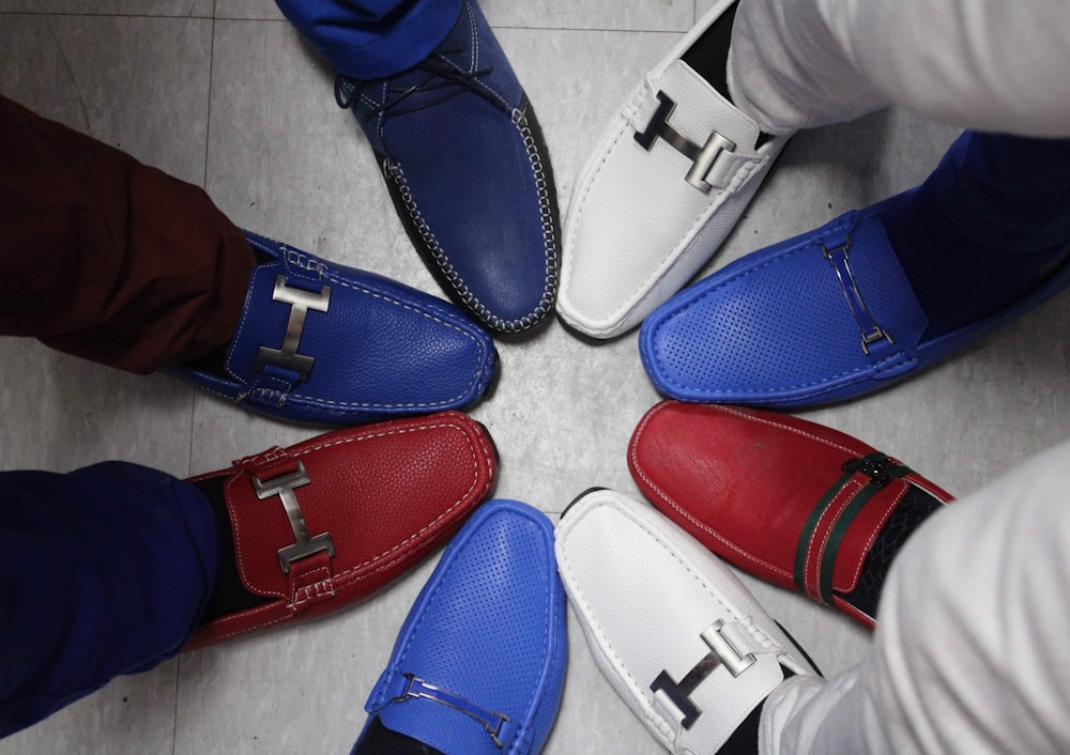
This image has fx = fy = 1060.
What's the depth of the red loafer with green stripe @ column 782, row 497 in this frame? I need it in inches. Reply in plain English. The range from the camera to the red loafer with green stripe @ column 782, row 497 is 30 inches.
Out of the spot at pixel column 1042, row 489 and the white leather loafer @ column 670, row 622, which is closer in? Reply in plain English. Between the white leather loafer @ column 670, row 622 and the spot at pixel column 1042, row 489, the nearer to the camera turns out to be the spot at pixel column 1042, row 489.
Does the black sock @ column 228, row 564 lie beyond 20 inches of the camera? Return a boolean. True
